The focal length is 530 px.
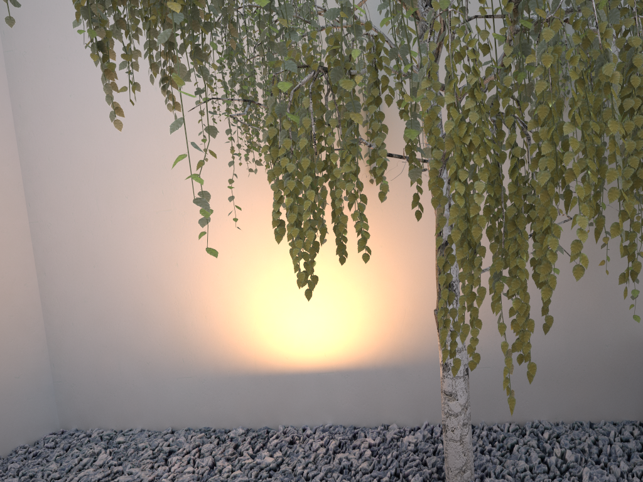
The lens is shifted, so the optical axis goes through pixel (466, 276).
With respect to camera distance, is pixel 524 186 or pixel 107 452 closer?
pixel 524 186

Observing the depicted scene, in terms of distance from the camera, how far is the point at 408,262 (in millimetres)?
2525

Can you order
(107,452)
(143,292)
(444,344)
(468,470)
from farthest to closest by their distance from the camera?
(143,292) > (107,452) > (468,470) > (444,344)

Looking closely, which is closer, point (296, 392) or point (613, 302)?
point (613, 302)

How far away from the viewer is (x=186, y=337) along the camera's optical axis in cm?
275

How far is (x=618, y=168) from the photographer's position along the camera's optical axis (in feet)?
2.57

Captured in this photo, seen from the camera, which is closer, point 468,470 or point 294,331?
point 468,470

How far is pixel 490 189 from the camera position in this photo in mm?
932

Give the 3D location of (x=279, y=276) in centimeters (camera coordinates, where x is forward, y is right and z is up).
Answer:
(263, -95, 0)

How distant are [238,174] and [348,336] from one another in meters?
0.98

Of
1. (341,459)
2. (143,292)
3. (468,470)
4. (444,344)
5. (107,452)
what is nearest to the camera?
(444,344)

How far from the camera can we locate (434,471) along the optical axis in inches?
82.5

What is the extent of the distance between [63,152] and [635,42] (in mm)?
3052

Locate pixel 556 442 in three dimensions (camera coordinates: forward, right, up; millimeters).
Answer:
(2258, 384, -711)

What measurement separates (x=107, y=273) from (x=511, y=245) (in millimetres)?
2720

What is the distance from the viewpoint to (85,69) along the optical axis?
2661 mm

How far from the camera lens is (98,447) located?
2.64 metres

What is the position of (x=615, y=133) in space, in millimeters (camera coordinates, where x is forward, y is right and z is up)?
(756, 204, 204)

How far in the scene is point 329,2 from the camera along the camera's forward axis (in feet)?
7.99

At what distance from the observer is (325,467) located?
2.21 m

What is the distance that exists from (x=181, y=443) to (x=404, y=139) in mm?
2276

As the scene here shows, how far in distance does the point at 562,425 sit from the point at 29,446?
2.71 m

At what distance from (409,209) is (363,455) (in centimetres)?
113
